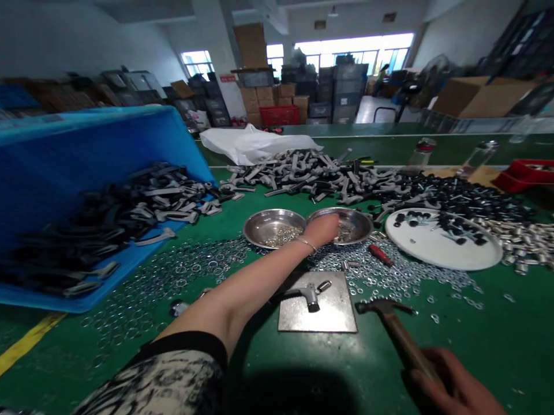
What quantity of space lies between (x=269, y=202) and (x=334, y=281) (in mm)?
450

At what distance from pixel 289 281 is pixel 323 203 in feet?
1.371

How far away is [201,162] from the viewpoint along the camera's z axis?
2.312ft

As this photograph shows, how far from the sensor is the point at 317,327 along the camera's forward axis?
32.4 centimetres

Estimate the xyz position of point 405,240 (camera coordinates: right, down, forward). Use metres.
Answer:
(0.364, 0.126, 0.469)

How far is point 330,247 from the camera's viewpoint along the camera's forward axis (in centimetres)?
48.4

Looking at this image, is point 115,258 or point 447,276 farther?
point 115,258

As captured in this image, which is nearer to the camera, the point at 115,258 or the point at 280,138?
the point at 115,258

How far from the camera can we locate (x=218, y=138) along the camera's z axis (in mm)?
1078

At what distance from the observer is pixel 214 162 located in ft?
4.385

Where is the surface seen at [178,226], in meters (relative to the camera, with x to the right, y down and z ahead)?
(-0.331, 0.089, 0.643)

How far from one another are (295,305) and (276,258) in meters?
0.170

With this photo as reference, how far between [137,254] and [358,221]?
652 mm

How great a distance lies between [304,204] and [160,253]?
1.686 ft

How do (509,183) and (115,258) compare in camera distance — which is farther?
(509,183)

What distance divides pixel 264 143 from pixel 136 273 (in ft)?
2.794

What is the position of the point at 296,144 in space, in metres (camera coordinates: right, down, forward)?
(0.113, -0.469, 1.031)

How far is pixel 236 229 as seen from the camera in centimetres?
61.2

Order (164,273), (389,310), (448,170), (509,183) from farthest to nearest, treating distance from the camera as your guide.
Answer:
(448,170), (509,183), (164,273), (389,310)

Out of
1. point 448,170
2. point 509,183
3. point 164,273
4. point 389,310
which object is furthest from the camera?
point 448,170

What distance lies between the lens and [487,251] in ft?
1.360

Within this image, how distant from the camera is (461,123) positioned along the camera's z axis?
1125mm

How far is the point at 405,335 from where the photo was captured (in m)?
0.276
